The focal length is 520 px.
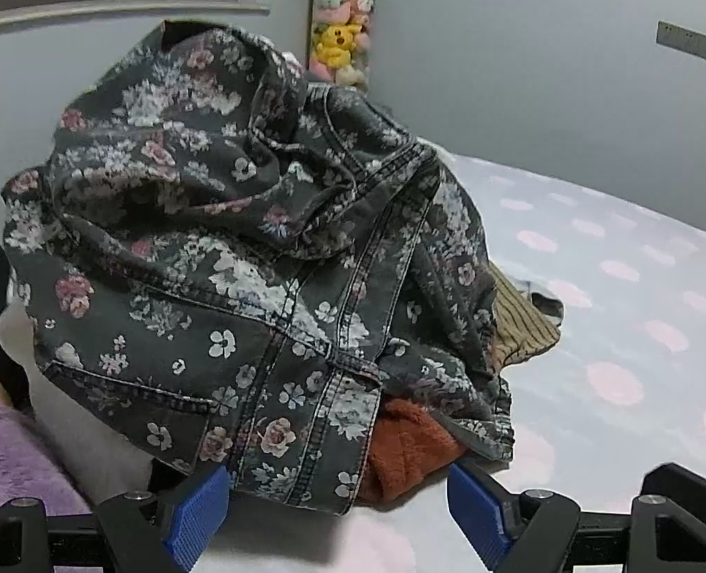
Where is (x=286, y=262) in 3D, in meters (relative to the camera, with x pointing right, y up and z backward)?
(-0.043, 0.016, -0.330)

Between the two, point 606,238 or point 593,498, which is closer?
point 593,498

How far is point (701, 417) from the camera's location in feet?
1.44

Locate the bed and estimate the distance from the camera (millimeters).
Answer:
(685, 329), 594 millimeters

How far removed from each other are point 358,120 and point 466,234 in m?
0.14

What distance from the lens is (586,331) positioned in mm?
560

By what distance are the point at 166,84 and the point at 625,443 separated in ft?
1.69

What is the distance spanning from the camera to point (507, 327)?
529 mm

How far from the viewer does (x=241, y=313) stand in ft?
0.96

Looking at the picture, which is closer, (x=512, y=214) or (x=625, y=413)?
(x=625, y=413)

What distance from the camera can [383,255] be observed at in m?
0.37

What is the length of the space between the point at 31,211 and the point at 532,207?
83.2 centimetres

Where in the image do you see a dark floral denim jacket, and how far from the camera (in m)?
(241, 273), 0.311 m

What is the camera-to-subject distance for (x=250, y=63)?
393mm

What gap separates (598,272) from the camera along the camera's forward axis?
0.70 meters

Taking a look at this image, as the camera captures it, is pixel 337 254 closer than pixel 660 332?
Yes

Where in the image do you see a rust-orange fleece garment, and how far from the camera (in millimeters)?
[407,447], 337 millimeters

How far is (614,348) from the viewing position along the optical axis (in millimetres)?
536

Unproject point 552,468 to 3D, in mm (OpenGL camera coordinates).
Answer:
(164, -145, -379)

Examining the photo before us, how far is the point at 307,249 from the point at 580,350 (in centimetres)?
35.1
